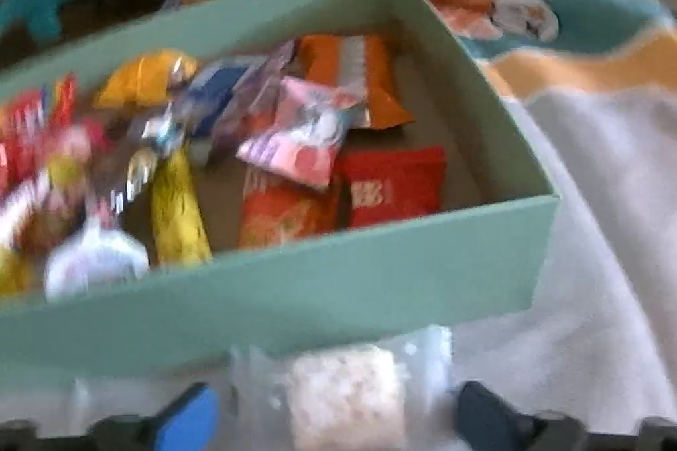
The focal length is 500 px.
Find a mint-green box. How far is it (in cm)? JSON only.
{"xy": [470, 263], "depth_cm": 16.1}
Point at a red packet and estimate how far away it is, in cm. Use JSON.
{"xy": [392, 184], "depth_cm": 21.3}
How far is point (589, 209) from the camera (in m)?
0.21
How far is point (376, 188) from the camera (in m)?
0.21
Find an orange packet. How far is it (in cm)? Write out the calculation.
Location: (281, 212)
Opposite edges: (242, 207), (337, 215)
Span in the image = √((337 - 242)² + (215 - 207)²) = 95 px
Real span ≈ 4.1 cm
Depth = focal length · real span / span in the image = 500 · 4.1 / 95 = 21.6 cm
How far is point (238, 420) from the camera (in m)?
0.17
